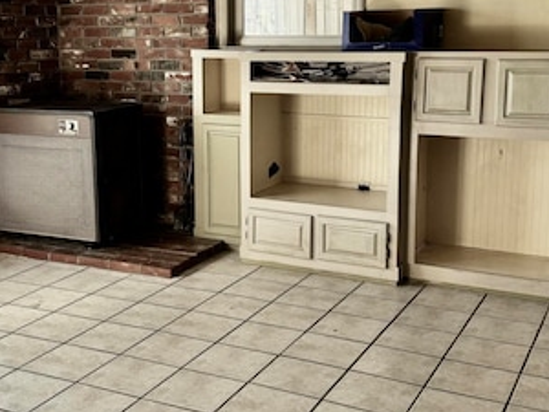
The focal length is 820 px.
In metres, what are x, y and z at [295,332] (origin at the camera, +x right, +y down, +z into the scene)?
(0.09, 0.59, 3.94)

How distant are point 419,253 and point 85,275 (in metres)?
1.93

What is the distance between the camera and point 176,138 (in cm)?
540

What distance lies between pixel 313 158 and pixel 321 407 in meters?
2.28

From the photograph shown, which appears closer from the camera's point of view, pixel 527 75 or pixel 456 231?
pixel 527 75

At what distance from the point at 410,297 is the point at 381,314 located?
32cm

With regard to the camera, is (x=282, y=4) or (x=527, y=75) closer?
(x=527, y=75)

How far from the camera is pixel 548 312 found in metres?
4.27

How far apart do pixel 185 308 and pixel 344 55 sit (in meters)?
1.60

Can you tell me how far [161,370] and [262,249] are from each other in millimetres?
1572

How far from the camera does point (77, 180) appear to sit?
4.91 metres

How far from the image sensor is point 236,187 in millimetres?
5220

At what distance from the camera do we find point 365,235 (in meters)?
4.62

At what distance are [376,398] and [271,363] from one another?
19.9 inches

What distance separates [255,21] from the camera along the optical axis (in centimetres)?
519

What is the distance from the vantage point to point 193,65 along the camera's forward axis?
515 centimetres

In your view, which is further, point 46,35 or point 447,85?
point 46,35

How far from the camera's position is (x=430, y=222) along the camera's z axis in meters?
4.97

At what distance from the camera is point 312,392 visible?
3.31 meters

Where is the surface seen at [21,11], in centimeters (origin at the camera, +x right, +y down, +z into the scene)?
(-168, -129, 528)

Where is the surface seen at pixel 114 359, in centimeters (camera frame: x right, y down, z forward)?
(-70, 67, 357)
